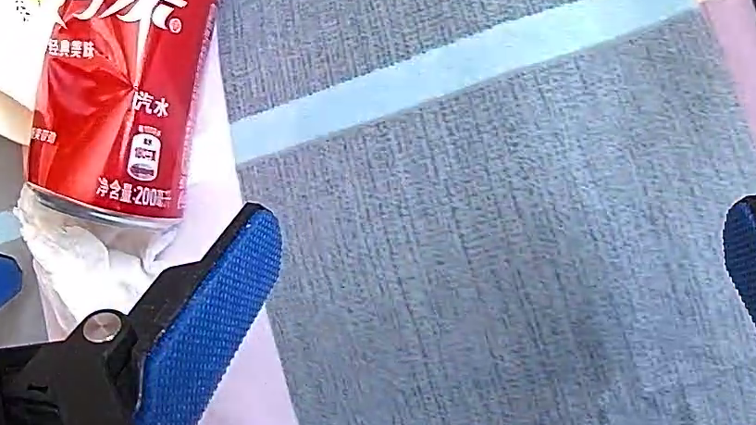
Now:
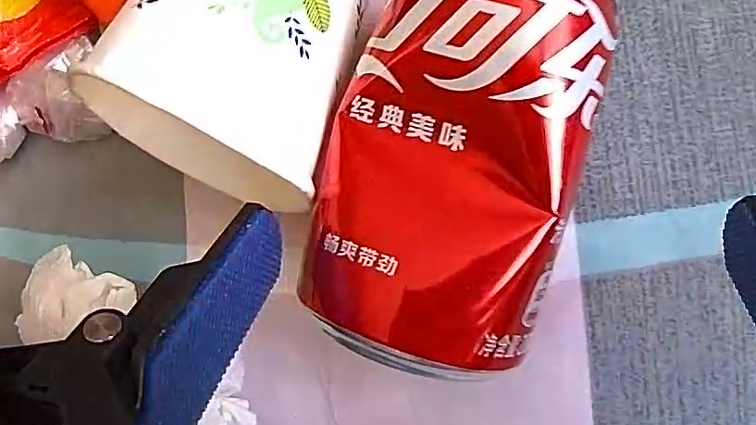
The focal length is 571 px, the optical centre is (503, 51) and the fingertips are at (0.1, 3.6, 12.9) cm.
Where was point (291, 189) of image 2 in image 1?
[28, 111]
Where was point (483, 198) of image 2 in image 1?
[97, 85]
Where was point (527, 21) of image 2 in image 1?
out of view
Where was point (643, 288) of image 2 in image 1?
[279, 170]
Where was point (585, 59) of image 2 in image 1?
out of view
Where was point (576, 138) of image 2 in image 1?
[154, 35]
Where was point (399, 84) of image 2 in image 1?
[64, 24]
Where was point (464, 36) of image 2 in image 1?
out of view
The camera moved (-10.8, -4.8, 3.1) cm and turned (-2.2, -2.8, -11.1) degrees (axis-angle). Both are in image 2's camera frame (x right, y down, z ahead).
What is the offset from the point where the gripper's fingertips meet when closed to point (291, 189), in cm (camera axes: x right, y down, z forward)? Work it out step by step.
In image 1: (28, 111)
Lens distortion: too large to triangulate
Depth ≈ 12.2 cm
Right of the camera ≈ -4.9 cm
Down from the camera ≈ 3.2 cm
Offset = (right, down, depth) - fingertips = (-4.9, 3.2, 12.2) - (0.1, 3.6, 12.9) = (-5.0, -0.4, -0.7) cm
Between the fingers? maybe
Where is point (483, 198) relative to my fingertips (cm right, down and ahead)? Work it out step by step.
In image 1: (97, 85)
Lens distortion: too large to triangulate
Depth ≈ 11.2 cm
Right of the camera = (x - centre x) * depth / focal length = (483 - 503) * 11.2 / 571 = -0.4 cm
Down from the camera = (y - centre y) * depth / focal length = (198 - 51) * 11.2 / 571 = 2.9 cm
Offset = (right, down, depth) - fingertips = (-0.4, 2.9, 11.2) - (0.1, 3.6, 12.9) = (-0.5, -0.7, -1.7) cm
Between the fingers? maybe
